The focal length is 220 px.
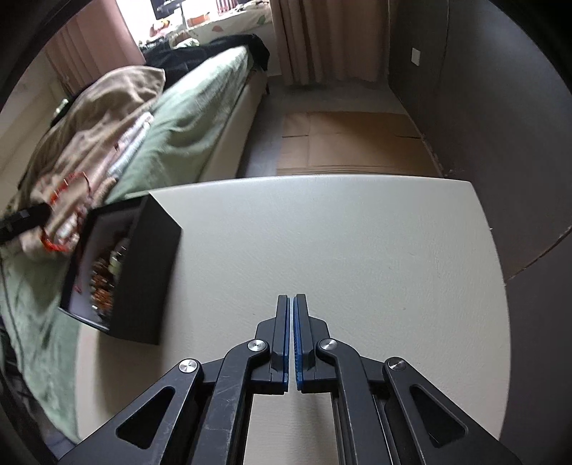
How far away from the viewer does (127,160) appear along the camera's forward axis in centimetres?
30.6

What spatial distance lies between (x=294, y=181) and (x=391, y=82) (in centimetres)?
146.4

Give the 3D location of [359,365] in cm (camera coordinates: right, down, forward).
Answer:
(2.4, 4.2, 6.6)

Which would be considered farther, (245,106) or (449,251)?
(245,106)

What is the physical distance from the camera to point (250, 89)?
0.799 metres

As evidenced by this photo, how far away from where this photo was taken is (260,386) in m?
0.065

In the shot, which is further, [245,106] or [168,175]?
[245,106]

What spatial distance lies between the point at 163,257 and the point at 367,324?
172mm

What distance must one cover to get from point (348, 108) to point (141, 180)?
111.7 cm

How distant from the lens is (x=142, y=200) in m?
0.157

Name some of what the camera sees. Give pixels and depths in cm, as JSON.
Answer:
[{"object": "black box", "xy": [143, 272], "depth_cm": 14.4}]

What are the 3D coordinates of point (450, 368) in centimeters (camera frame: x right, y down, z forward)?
(11.4, 8.7, 10.6)

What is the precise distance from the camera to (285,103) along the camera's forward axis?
3.660 feet

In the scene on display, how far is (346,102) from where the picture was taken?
3.411 feet

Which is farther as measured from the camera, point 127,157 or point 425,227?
point 127,157

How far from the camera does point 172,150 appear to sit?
37.7cm

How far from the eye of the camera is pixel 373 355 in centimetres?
12.6

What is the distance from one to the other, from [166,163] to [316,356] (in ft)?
1.409
